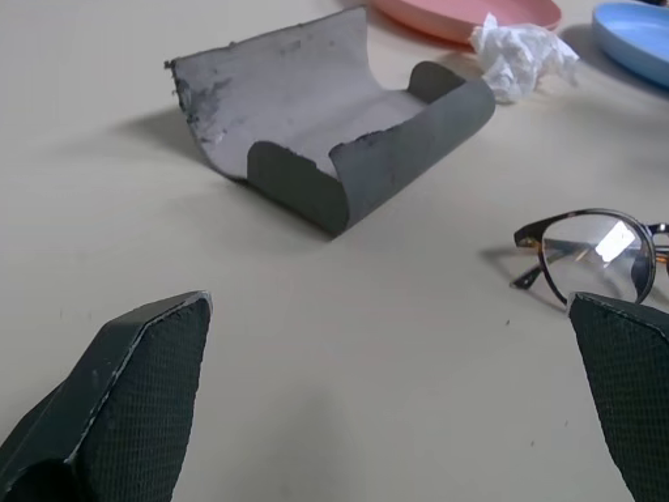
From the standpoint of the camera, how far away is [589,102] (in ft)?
1.27

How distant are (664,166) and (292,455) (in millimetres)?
308

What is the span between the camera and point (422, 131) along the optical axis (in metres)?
0.25

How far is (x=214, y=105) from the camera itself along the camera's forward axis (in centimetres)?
25.3

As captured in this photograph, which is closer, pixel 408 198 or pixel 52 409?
pixel 52 409

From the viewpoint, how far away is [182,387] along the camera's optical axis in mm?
86

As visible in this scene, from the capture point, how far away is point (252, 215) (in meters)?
0.22

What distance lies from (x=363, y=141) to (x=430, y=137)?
0.06 m

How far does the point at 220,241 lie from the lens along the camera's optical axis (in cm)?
20.7

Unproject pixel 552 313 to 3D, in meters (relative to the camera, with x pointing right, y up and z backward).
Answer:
(0.088, -0.025, -0.207)

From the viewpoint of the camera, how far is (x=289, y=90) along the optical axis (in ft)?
0.96

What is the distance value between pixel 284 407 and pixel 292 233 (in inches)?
3.27

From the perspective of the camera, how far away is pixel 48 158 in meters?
0.23

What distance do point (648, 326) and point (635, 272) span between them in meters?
0.17

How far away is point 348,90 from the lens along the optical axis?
328 mm

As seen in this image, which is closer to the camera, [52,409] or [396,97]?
[52,409]

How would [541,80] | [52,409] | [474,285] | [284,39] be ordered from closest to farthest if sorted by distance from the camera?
1. [52,409]
2. [474,285]
3. [284,39]
4. [541,80]

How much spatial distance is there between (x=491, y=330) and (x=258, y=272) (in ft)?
0.30

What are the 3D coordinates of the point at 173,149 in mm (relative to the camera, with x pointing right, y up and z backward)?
(-77, 49, -250)

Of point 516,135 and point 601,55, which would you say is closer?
point 516,135

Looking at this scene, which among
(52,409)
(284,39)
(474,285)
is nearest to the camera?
(52,409)

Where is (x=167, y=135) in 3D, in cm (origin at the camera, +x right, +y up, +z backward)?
(-8.2, 5.7, -25.7)

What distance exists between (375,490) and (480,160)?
207 millimetres
